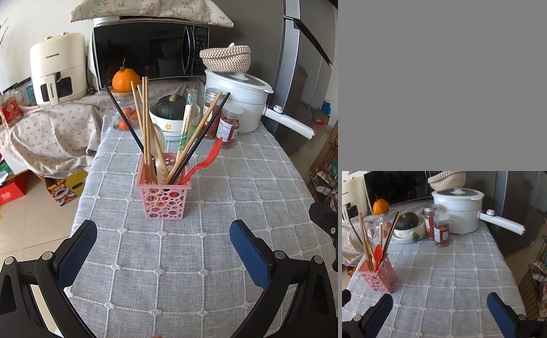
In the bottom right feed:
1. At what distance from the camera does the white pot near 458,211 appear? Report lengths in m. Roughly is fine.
The camera is 0.41 m from the white pot near 458,211.
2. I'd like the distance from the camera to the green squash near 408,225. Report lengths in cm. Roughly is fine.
About 42 cm.
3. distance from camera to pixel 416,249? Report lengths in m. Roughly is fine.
I'd estimate 0.43 m.
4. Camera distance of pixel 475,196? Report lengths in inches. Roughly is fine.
Somewhere near 15 in.
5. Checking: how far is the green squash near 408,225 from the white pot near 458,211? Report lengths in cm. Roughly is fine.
Estimated: 21 cm.
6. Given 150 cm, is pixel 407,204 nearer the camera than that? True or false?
True.
